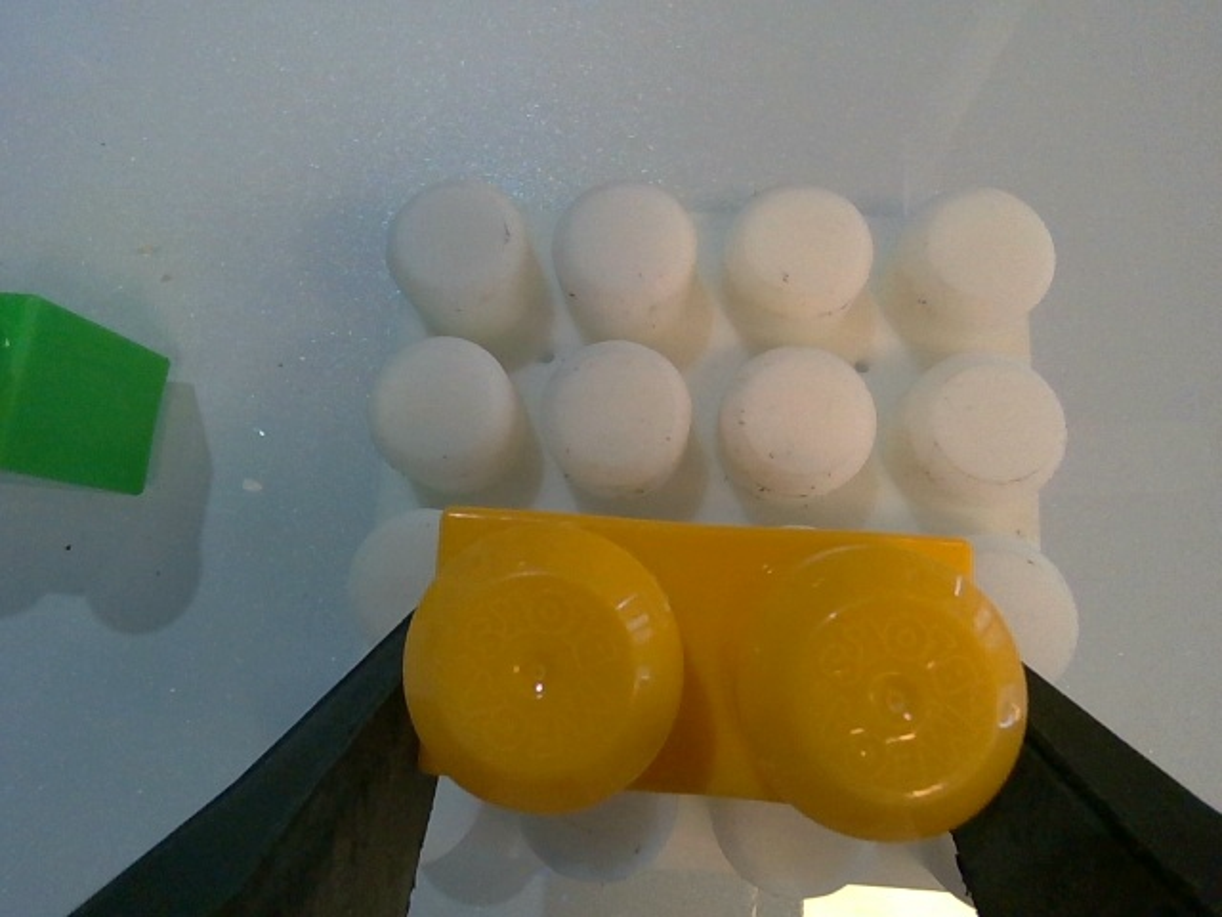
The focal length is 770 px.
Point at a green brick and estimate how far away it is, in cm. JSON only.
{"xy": [83, 390], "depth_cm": 14.0}
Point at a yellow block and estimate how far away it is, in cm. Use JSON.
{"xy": [829, 673], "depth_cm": 6.7}
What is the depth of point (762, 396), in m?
0.128
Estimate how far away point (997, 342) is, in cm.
13.4
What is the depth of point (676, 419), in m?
0.129
